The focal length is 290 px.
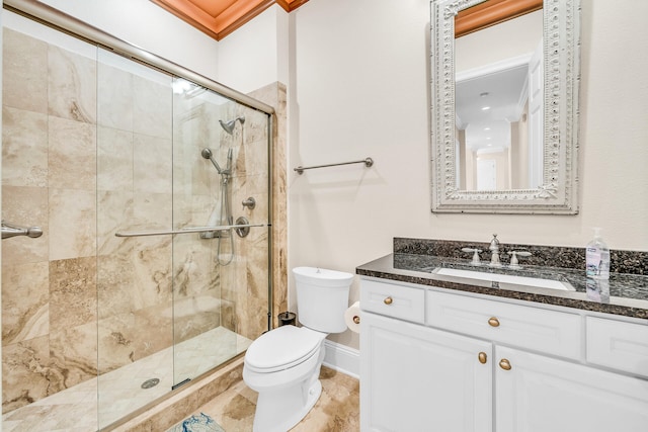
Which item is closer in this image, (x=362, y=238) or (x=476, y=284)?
(x=476, y=284)

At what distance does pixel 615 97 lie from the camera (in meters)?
1.17

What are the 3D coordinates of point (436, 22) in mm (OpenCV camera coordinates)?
(594, -1018, 1504)

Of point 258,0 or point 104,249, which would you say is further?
point 258,0

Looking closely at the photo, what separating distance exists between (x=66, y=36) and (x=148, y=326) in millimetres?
1850

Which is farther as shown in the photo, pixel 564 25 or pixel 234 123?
pixel 234 123

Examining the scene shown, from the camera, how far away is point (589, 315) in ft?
2.78

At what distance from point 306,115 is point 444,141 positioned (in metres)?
1.00

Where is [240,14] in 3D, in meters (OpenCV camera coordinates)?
(-0.67, -1.61, 2.29)

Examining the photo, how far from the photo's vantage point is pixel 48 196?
1597mm

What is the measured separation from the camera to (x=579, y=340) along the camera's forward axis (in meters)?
0.86

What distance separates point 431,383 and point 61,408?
1.89 meters

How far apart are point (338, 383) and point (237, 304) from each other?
91 centimetres

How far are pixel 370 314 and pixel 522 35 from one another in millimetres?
1461

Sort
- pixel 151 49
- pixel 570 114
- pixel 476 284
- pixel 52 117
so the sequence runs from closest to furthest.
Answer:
pixel 476 284 < pixel 570 114 < pixel 52 117 < pixel 151 49

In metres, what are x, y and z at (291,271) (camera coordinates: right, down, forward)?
(-0.25, 0.42, 2.16)

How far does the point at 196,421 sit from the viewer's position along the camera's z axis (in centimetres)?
149

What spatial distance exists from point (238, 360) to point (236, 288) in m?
0.49

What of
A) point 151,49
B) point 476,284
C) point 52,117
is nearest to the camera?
point 476,284

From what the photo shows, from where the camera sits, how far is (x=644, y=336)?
2.58 ft

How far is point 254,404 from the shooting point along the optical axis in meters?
1.62

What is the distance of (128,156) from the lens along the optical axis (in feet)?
5.96

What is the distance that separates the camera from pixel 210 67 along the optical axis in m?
2.49
